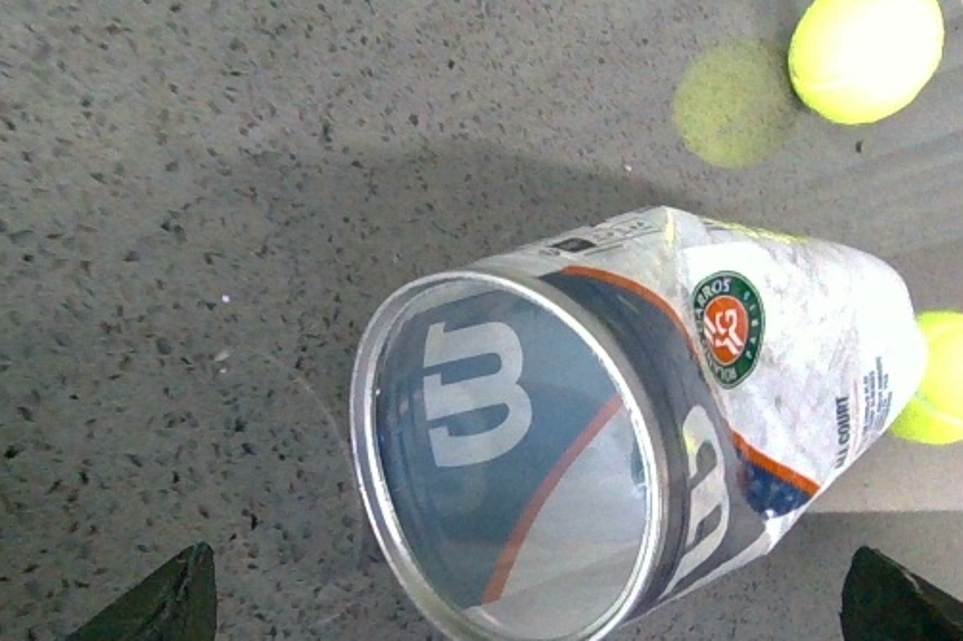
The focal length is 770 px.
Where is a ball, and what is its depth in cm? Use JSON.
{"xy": [868, 41], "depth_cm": 34.9}
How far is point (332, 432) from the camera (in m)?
0.167
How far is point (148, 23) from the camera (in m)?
0.149
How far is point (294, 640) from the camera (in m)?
0.154
